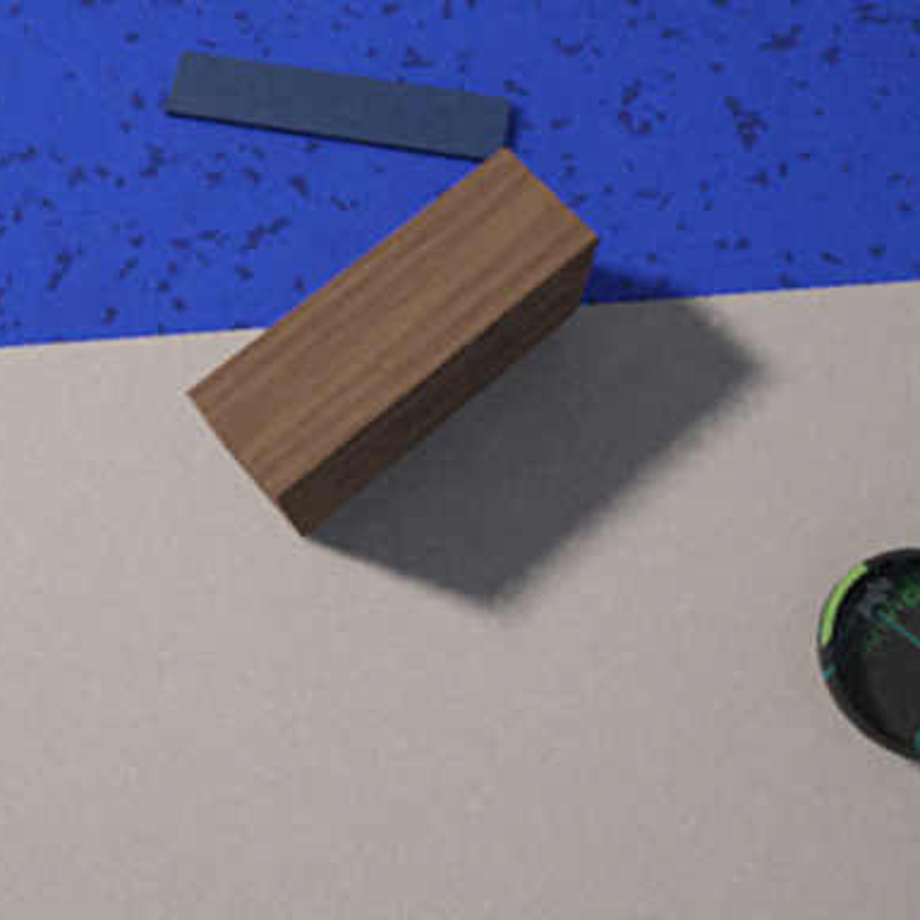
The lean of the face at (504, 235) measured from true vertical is 90°.
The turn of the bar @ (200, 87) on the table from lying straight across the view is 9°.
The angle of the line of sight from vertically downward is 17°.
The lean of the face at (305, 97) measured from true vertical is 90°.
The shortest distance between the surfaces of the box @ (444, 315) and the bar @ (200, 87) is 3 cm.
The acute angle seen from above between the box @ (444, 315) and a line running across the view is 42°.
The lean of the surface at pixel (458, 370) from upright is 1°.
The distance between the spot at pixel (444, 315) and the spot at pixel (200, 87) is 17 cm.
